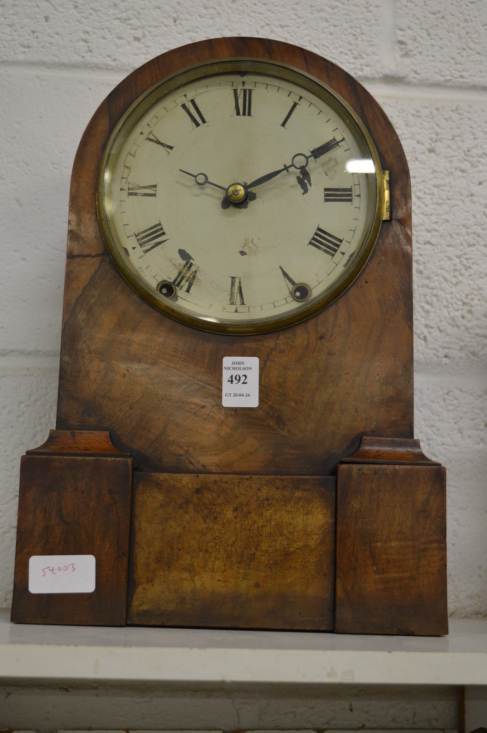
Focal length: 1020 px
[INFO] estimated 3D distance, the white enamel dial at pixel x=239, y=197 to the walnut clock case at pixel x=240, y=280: 0.059 m
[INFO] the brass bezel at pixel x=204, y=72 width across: 0.197 m
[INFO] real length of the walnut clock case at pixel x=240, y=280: 0.408 m
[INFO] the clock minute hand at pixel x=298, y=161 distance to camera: 0.734 m
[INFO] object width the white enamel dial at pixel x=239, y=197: 0.193 m
